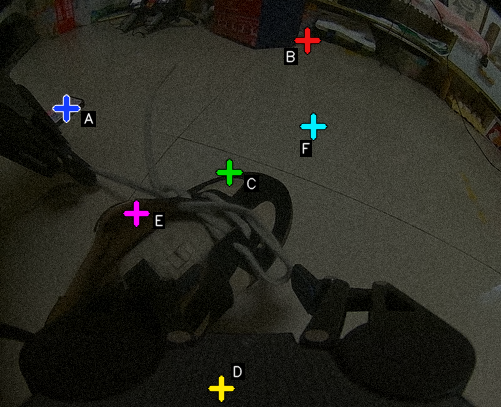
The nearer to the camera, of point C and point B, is point C.
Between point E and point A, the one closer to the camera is point E.
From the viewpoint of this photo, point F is 349 mm away.
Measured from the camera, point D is 37 mm away.
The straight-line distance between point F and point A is 446 mm.
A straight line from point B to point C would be 787 mm long.
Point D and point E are 110 mm apart.
